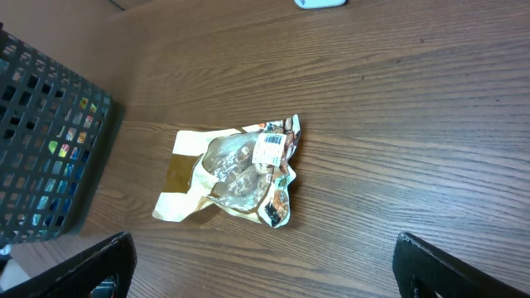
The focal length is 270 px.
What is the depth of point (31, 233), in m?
0.532
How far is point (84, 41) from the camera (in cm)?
94.2
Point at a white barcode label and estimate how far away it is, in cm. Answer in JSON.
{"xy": [271, 149], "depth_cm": 35.8}
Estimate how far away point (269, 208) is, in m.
0.325
